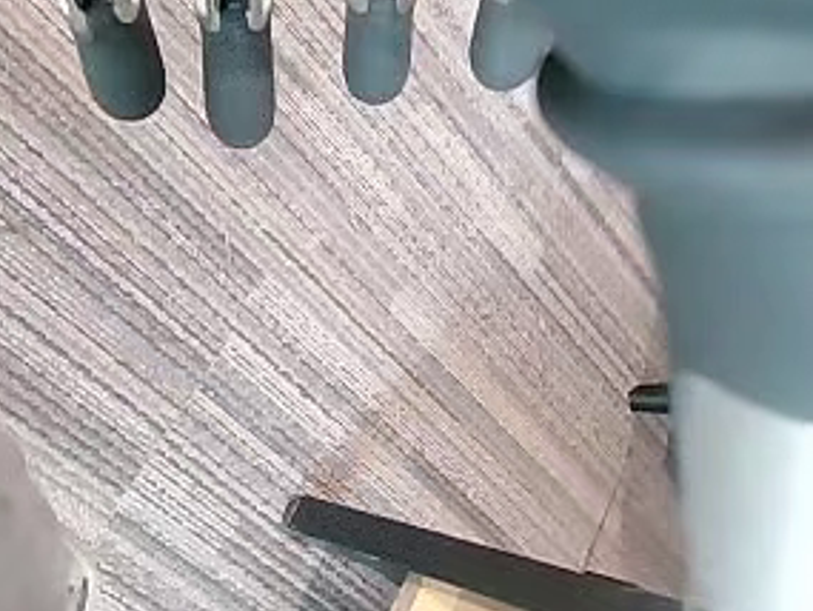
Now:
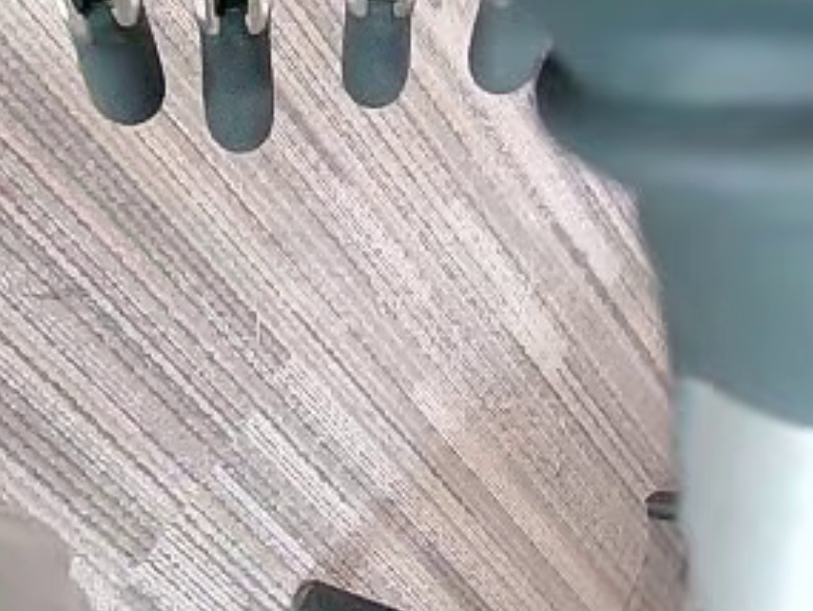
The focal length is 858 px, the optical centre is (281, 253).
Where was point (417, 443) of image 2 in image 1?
[399, 354]
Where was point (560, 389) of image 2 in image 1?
[539, 290]
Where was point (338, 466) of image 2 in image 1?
[320, 383]
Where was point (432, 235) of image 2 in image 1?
[402, 143]
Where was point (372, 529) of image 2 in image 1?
[358, 441]
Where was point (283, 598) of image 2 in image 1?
[273, 514]
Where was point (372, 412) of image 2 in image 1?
[351, 327]
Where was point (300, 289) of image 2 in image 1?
[270, 207]
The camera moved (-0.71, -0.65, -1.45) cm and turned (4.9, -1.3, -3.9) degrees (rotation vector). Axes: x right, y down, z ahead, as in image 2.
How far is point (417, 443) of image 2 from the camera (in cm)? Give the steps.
Match in image 1: (399, 354)
Lens distortion: small
Corrected for the turn = (399, 354) rotated by (-4.9, 1.3, 3.9) degrees = (411, 438)
Disparity in x = 411 - 417 = -6 px, too small to triangulate
Estimated depth ≈ 57.4 cm
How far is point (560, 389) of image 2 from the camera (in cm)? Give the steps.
Match in image 1: (539, 290)
Lens distortion: small
Corrected for the turn = (539, 290) rotated by (-4.9, 1.3, 3.9) degrees = (557, 383)
Disparity in y = 383 - 389 = -6 px, too small to triangulate
Estimated depth ≈ 65.6 cm
